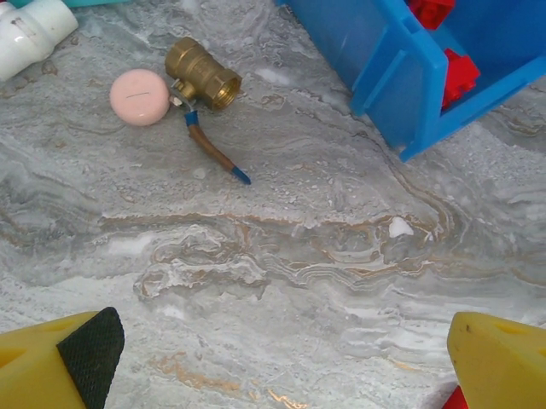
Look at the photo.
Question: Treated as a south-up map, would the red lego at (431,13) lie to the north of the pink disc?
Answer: No

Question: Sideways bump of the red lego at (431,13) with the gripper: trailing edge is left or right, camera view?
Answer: Left

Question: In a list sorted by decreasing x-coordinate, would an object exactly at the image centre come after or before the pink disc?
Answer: Before

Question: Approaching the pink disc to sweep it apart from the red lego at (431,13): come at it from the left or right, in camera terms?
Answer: Right

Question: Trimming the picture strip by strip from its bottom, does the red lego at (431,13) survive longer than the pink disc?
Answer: Yes

